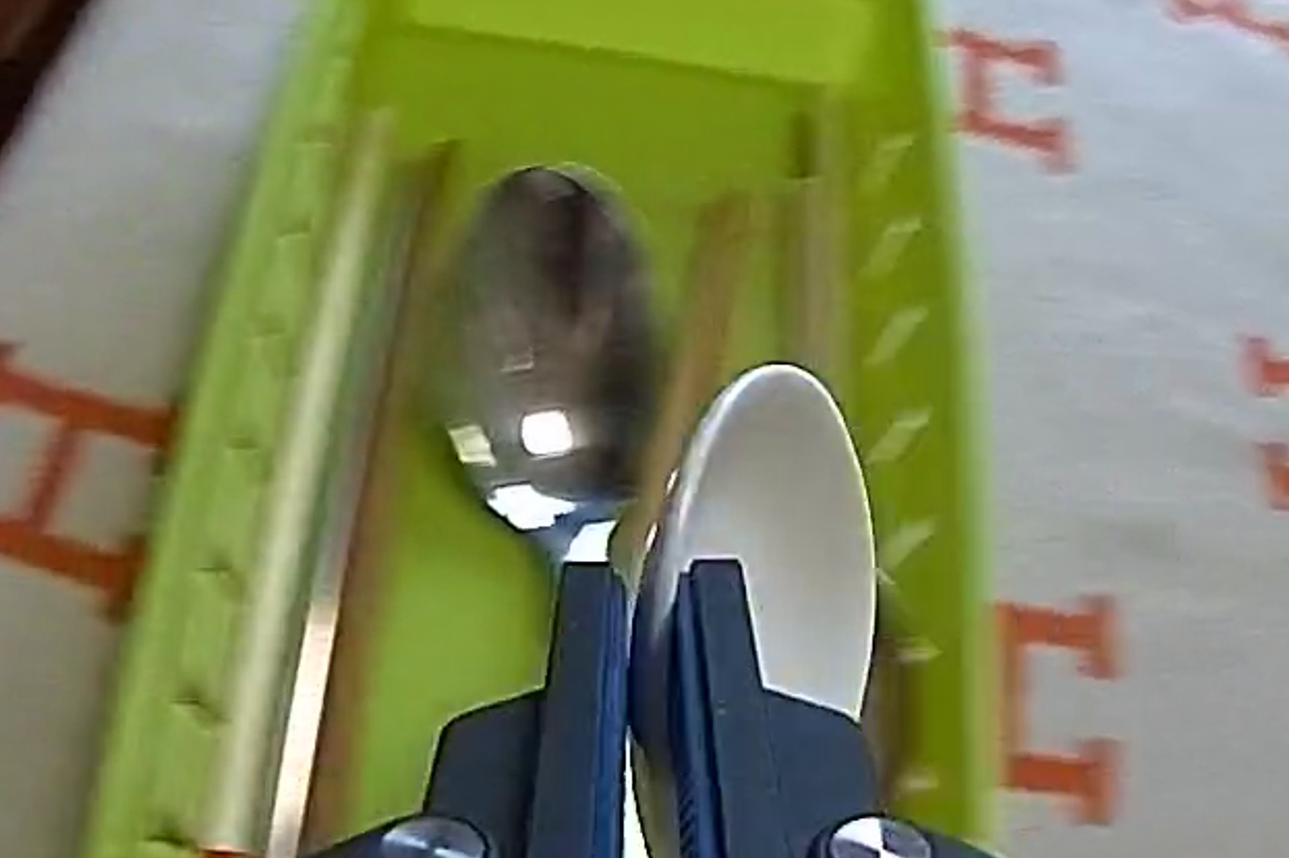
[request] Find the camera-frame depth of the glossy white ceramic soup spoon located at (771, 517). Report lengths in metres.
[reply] 0.155 m
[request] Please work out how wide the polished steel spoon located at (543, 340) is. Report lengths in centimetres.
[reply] 3.9 cm
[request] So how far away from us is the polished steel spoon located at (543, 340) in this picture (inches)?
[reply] 8.6 in
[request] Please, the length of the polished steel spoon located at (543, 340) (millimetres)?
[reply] 66 mm
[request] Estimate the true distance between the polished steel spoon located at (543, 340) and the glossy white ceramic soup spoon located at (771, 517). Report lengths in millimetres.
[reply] 72 mm
